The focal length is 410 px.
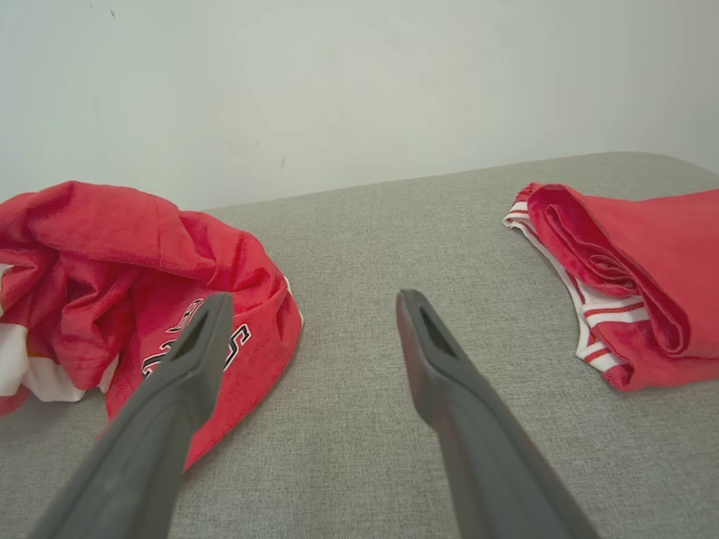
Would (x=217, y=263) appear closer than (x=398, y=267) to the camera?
Yes

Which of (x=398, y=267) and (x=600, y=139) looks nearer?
(x=398, y=267)

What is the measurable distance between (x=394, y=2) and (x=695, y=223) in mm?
450

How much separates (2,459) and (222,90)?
1.736 feet

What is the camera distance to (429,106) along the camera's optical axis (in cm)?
60.6

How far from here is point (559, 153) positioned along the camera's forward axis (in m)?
0.637

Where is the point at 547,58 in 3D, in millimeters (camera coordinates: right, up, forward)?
(249, 281, 577)

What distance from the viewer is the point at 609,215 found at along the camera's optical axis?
274 millimetres

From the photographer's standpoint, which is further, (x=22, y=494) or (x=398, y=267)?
(x=398, y=267)

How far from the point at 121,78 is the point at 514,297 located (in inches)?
24.36

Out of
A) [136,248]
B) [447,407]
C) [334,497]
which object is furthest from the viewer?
[136,248]

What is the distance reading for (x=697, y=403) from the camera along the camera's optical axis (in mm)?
196

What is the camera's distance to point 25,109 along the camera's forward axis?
0.600 meters

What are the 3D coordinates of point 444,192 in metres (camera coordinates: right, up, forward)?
(0.085, 0.077, 0.427)

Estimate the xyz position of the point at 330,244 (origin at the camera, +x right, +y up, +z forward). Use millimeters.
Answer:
(-25, 21, 351)

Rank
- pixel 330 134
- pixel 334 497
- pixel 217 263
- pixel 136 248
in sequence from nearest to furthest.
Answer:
1. pixel 334 497
2. pixel 136 248
3. pixel 217 263
4. pixel 330 134

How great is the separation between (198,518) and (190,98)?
58.3cm

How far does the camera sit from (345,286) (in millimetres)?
295

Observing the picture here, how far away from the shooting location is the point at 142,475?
6.0cm

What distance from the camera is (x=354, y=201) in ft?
1.447

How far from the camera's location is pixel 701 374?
0.200 metres

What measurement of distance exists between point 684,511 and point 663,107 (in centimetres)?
62.3

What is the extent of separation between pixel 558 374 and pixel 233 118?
56.3cm
